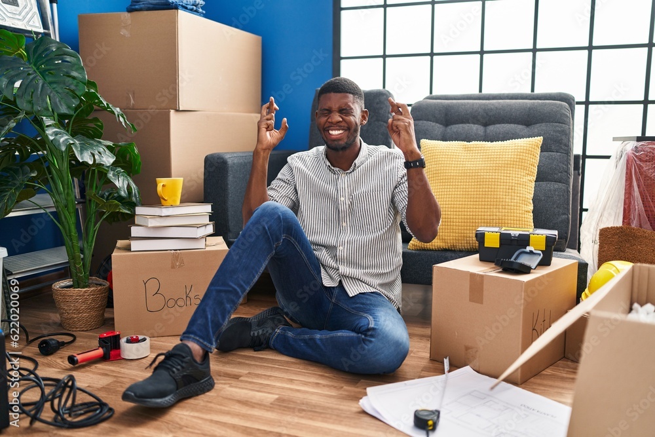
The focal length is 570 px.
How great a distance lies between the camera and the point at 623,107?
2748 mm

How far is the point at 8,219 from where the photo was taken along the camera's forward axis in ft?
8.18

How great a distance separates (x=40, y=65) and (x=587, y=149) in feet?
8.07

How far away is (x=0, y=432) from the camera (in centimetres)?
130

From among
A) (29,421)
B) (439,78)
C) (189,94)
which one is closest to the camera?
(29,421)

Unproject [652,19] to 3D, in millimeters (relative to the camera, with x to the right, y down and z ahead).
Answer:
(1510, -923, 2641)

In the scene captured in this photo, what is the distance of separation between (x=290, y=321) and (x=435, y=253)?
605 mm

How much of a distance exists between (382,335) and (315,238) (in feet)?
1.34

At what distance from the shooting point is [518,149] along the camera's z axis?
2.16 m

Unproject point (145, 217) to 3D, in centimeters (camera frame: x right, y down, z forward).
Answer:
(-66, 0, 205)

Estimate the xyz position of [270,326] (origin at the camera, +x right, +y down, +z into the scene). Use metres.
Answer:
(-0.19, 0.36, 1.87)

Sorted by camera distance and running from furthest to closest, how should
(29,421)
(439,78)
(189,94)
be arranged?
(439,78) > (189,94) > (29,421)

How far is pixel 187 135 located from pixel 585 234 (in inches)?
68.9

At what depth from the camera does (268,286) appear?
8.99 ft

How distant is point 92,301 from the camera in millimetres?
2102

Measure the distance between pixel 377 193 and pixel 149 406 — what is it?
90 centimetres

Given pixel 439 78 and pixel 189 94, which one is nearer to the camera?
pixel 189 94

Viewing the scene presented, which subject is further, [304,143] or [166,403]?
[304,143]

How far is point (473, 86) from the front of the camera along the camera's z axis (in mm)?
3010

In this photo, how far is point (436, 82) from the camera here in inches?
121

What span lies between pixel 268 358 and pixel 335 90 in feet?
2.85

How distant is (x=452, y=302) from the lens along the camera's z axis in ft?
5.62
